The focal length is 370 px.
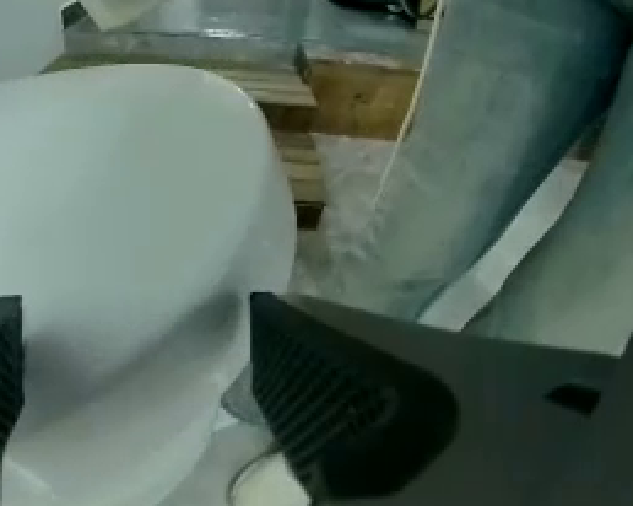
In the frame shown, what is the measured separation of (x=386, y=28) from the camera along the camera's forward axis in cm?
161.1

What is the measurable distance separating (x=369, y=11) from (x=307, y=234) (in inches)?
57.43

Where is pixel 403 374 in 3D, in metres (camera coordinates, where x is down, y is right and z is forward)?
(0.020, 0.015, 0.069)

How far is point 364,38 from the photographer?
1435 millimetres

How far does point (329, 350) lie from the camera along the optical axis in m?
0.079

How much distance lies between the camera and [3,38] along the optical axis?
0.661 metres

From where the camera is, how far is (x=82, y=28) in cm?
107.2

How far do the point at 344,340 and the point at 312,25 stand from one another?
5.530 ft

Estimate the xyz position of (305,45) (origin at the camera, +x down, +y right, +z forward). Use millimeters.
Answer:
(-734, 9, 1265)

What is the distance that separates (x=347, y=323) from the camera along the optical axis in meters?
0.086

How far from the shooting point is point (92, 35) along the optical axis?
41.68 inches

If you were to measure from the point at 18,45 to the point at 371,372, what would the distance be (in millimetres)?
1265

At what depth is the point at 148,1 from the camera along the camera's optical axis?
0.186 meters

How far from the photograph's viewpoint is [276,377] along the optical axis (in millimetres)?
98

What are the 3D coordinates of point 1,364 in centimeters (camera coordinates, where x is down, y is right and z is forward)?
(3.1, -6.4, 6.5)
